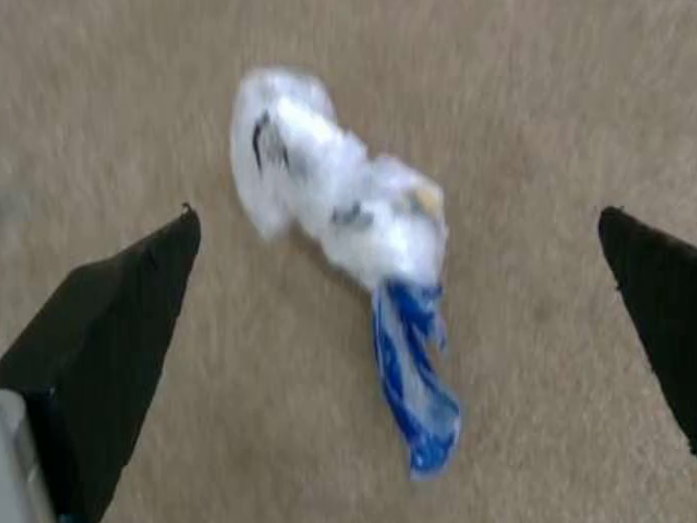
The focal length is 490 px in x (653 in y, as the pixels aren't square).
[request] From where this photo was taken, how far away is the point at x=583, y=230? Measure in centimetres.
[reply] 31 centimetres
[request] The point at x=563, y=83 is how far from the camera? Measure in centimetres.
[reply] 32 centimetres
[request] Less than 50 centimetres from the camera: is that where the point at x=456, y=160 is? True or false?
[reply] true
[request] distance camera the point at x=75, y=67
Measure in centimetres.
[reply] 36 centimetres
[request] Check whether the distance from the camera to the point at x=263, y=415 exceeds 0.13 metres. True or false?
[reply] true
